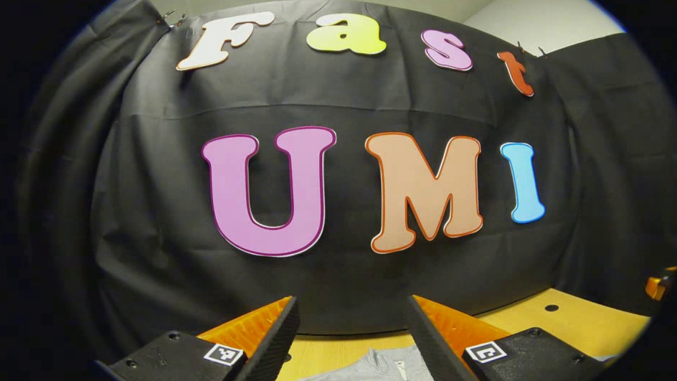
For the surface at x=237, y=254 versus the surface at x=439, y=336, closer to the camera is the surface at x=439, y=336.
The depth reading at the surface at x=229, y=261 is 51 centimeters.
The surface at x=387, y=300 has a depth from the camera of 56 centimeters.
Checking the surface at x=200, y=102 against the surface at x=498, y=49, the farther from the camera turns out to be the surface at x=498, y=49.
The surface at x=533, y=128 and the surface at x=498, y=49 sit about 48 centimeters from each other.
